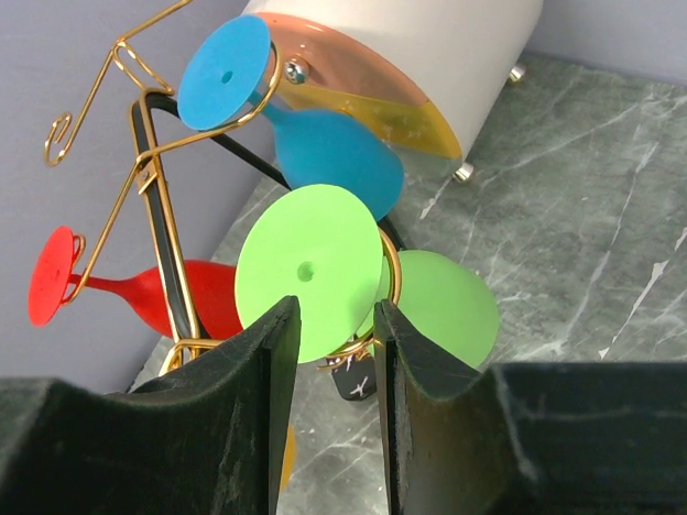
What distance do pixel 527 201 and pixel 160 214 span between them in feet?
1.128

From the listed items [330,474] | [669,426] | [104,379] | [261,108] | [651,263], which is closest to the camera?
[669,426]

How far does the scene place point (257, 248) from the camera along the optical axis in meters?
0.197

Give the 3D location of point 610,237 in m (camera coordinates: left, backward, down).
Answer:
(-0.242, -0.384, -0.018)

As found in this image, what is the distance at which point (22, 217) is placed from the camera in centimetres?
51.8

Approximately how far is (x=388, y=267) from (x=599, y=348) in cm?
28.9

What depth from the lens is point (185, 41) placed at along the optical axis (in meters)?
0.545

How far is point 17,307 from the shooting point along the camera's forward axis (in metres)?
0.562

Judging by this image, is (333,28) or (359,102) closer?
(333,28)

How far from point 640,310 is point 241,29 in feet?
1.223

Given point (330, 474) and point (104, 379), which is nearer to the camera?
point (330, 474)

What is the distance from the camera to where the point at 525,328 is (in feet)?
1.314

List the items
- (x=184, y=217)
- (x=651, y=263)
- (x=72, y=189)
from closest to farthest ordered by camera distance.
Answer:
(x=651, y=263) → (x=72, y=189) → (x=184, y=217)

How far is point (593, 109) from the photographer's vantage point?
0.424m

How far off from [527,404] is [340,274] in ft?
0.452

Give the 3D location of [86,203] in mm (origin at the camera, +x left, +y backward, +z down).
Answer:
(329, -557, -70)

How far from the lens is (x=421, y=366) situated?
8.0cm

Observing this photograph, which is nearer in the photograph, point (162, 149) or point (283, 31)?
point (162, 149)

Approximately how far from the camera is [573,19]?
40.3 centimetres

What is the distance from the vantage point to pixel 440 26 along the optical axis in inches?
12.14

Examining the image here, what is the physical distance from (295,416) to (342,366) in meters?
0.094

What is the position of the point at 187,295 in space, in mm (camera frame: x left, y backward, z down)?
(87, -243, 21)

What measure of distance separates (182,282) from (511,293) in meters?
0.306
